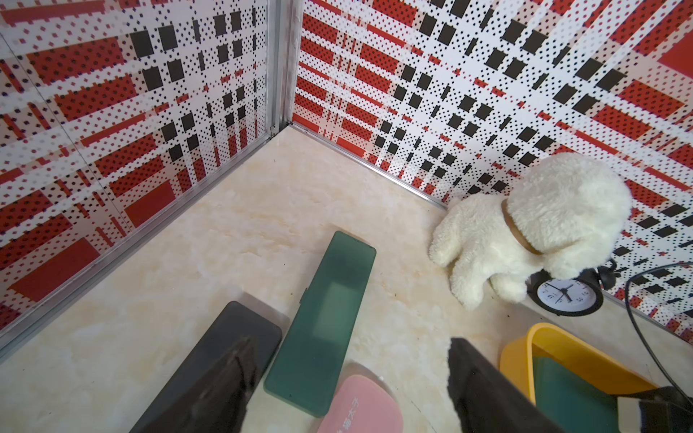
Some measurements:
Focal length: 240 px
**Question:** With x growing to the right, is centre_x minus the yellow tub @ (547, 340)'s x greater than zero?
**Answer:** No

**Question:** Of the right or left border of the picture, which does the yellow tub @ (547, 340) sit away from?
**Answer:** Left

